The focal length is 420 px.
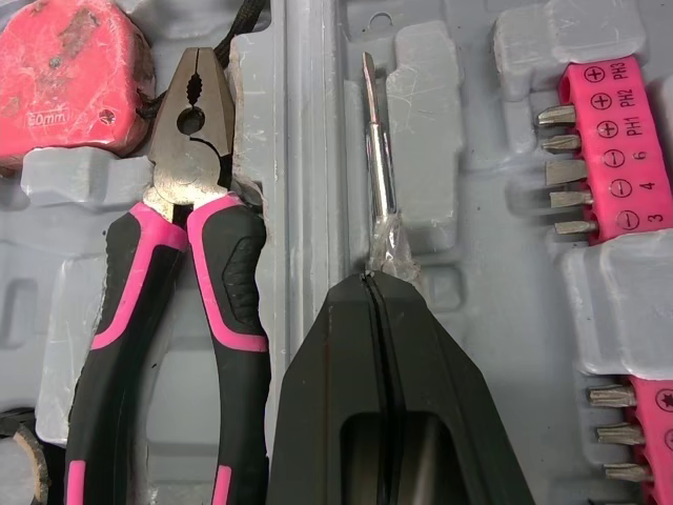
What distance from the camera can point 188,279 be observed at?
12.5 centimetres

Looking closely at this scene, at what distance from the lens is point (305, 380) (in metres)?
0.07

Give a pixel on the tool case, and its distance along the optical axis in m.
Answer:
(310,126), 0.116 m

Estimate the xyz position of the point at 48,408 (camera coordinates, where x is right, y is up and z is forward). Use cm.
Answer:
(-8.2, -4.5, 11.7)

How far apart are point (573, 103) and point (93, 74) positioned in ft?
0.48

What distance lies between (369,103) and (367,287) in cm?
5.6

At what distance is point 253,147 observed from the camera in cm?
12.0

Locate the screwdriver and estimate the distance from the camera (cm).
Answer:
(375, 138), 11.4 cm

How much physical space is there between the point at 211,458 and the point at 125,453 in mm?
28

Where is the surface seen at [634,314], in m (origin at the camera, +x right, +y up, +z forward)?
(0.063, -0.013, 0.085)

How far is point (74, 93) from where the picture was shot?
5.39 inches

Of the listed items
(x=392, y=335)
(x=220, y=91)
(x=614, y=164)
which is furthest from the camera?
(x=220, y=91)

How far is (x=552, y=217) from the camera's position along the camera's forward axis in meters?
0.10

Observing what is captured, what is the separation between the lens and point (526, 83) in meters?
0.11

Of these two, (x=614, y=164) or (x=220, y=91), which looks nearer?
(x=614, y=164)

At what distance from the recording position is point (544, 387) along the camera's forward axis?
0.10 metres

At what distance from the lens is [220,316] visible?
10.8 centimetres

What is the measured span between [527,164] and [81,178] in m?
0.14

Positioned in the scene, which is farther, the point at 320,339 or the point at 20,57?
the point at 20,57
